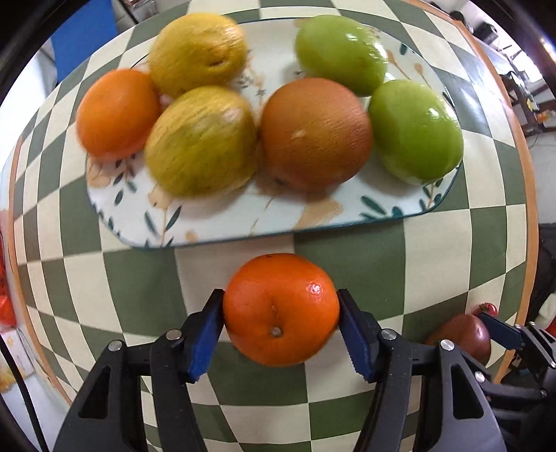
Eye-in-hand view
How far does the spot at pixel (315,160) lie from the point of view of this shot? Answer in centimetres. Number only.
8
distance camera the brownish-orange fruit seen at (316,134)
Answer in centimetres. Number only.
7
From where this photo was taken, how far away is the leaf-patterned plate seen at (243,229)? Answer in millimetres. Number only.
107
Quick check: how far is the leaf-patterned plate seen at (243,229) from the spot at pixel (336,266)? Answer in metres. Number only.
0.07
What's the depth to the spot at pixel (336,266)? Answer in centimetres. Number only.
13
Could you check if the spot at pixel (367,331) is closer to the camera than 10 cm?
yes
